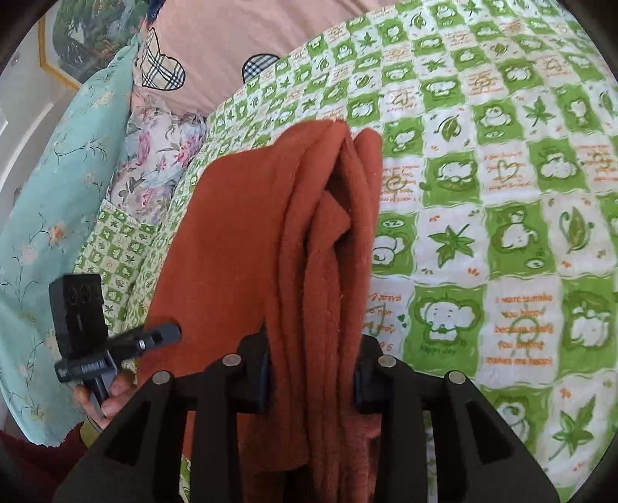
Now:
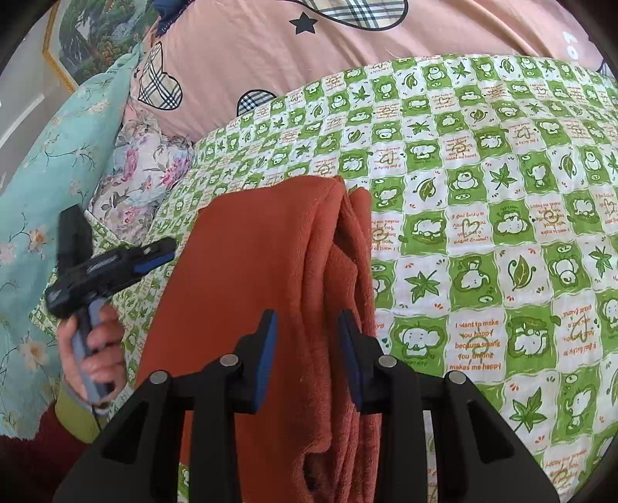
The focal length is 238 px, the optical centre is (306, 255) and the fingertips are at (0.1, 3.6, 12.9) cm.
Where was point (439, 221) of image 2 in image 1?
[469, 163]
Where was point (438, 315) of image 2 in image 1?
[473, 284]
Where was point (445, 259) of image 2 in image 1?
[480, 209]
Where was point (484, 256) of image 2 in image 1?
[529, 206]
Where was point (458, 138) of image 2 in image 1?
[481, 72]
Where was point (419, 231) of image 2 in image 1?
[444, 177]
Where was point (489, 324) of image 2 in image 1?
[540, 300]
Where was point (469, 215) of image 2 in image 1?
[505, 156]
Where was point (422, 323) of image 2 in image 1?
[451, 295]
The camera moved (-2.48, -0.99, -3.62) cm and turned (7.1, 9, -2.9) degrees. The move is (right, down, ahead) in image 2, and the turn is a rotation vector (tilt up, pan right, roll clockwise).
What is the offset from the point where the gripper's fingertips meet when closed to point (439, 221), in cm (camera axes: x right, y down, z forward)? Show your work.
Same point in image 1: (469, 163)
Lens distortion: too large to triangulate
Depth: about 17.9 cm
Right of the camera: about 11.4 cm
Down from the camera: about -2.9 cm
From the fingertips = (right, down, depth) - fingertips = (11.4, -2.9, 17.9) - (0.1, 3.6, 12.9) = (11.3, -6.5, 5.0) cm
If I closed now, would that point be between the fingertips? no
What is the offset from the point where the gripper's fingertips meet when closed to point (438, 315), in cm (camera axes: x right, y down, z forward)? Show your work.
Same point in image 1: (473, 284)
Lens distortion: too large to triangulate
Depth: about 14.2 cm
Right of the camera: about 9.1 cm
Down from the camera: about 4.1 cm
From the fingertips = (right, down, depth) - fingertips = (9.1, 4.1, 14.2) - (0.1, 3.6, 12.9) = (9.0, 0.5, 1.3) cm
If I closed now, would that point be between the fingertips? no
